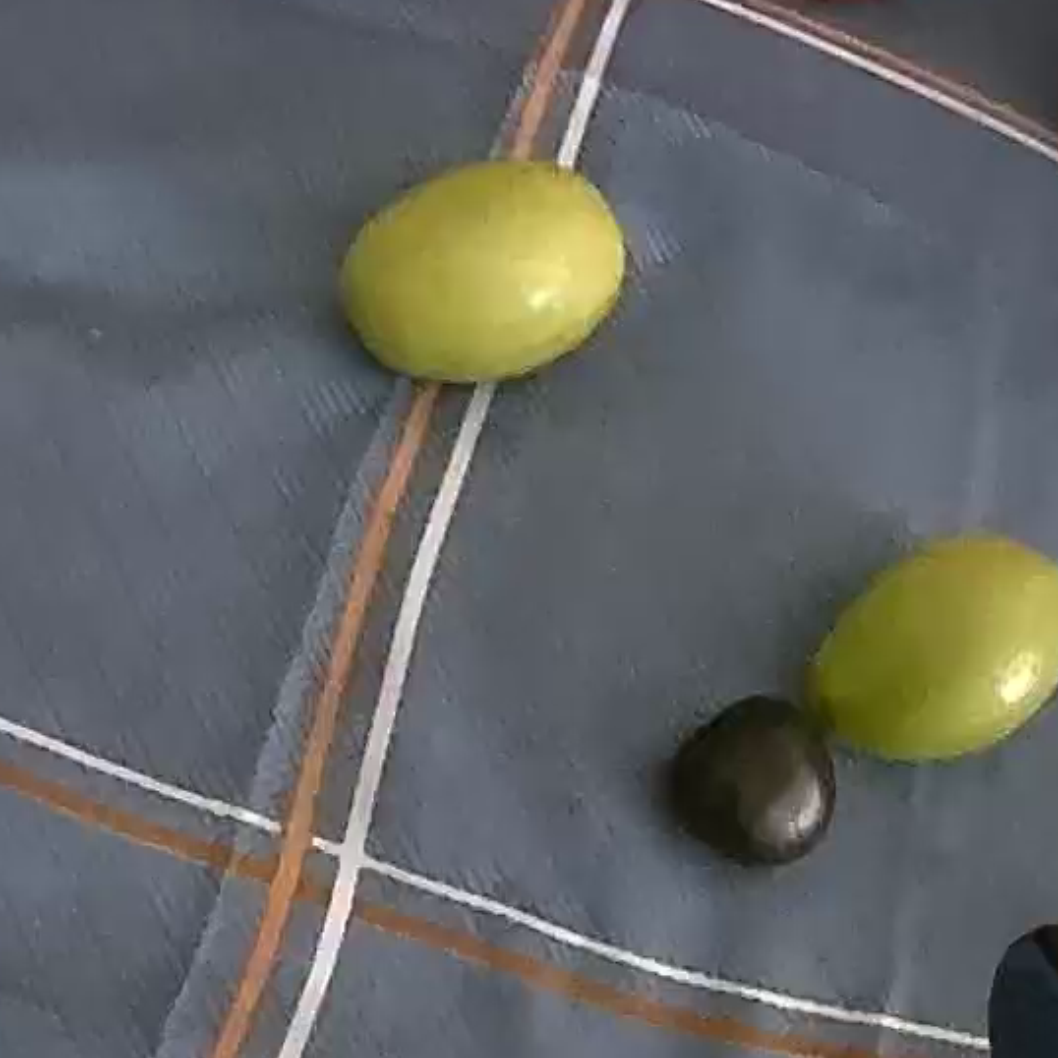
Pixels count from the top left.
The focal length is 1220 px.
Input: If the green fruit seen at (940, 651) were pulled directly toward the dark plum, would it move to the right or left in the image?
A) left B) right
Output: A
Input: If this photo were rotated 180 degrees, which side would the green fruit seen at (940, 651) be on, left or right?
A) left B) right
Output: A
